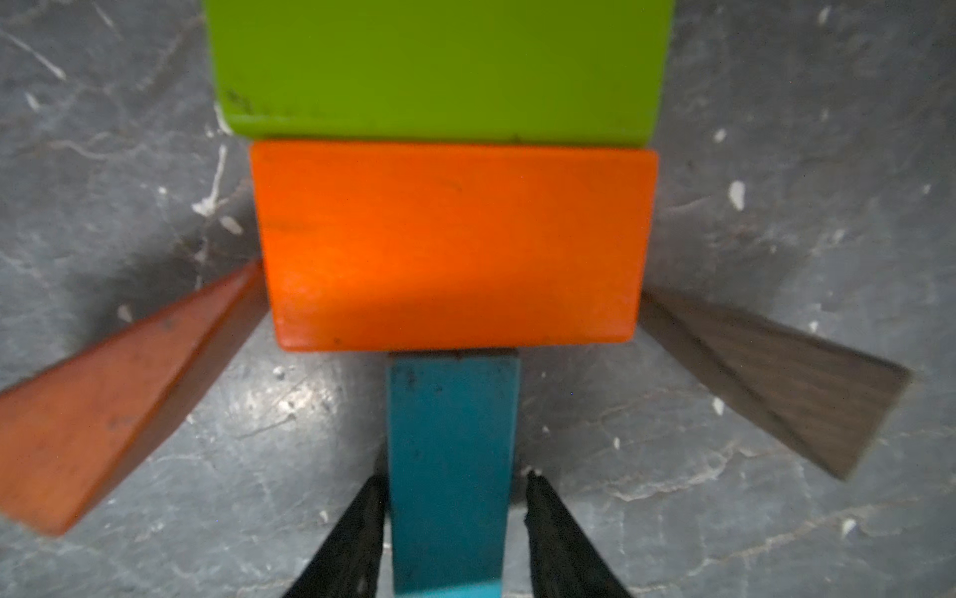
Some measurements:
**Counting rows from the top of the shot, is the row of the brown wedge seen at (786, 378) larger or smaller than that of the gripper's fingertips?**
Smaller

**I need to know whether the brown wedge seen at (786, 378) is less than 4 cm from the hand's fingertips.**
No

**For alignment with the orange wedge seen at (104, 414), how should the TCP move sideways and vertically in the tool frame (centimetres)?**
Left 5.8 cm, then up 4.8 cm

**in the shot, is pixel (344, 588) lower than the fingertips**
Yes

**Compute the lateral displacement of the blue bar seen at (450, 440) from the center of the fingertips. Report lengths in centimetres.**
Left 0.3 cm

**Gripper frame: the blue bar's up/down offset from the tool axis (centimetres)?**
Up 2.9 cm

